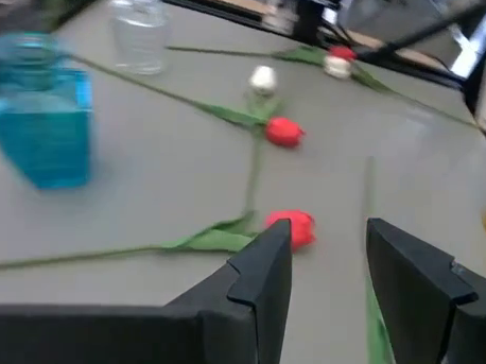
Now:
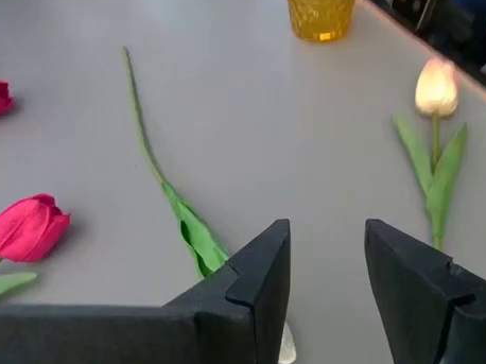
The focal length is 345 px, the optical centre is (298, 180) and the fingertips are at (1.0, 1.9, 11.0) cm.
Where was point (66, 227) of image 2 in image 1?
[309, 243]
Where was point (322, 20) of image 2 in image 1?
out of view
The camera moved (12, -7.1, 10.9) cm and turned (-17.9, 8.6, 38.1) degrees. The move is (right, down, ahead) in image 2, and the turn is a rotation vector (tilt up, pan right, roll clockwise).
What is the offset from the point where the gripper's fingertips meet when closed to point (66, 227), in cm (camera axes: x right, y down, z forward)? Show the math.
Match in image 1: (309, 243)
Lens distortion: small
Without the rotation = (309, 243) rotated by (17.9, -8.6, -38.1) degrees = (262, 139)
Parallax in x = 262 - 66 = 196 px
Pixels from centre = 262 - 298 = -36 px
Depth = (focal length * move right - pixels from centre * move ahead) / parallax = (345 * 12 - (-36) * 10.9) / 196 = (4140 - (-392.4)) / 196 = 4532.4 / 196 = 23.1 cm
Right of the camera ~ -15.8 cm
Down from the camera ~ 3.2 cm
Offset = (right, down, depth) - fingertips = (-15.8, 3.2, 23.1) - (1.0, 1.9, 11.0) = (-16.8, 1.3, 12.1) cm
Between the fingers? no
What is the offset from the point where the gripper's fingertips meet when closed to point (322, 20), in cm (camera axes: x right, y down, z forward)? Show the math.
Match in image 1: out of view, so can't triangulate
Depth ~ 31.8 cm
Right of the camera = (x - centre x) * depth / focal length = (322 - 298) * 31.8 / 345 = 2.2 cm
Down from the camera = (y - centre y) * depth / focal length = (20 - 180) * 31.8 / 345 = -14.7 cm
Offset = (right, down, depth) - fingertips = (2.2, -14.7, 31.8) - (1.0, 1.9, 11.0) = (1.2, -16.6, 20.8) cm
Between the fingers? no
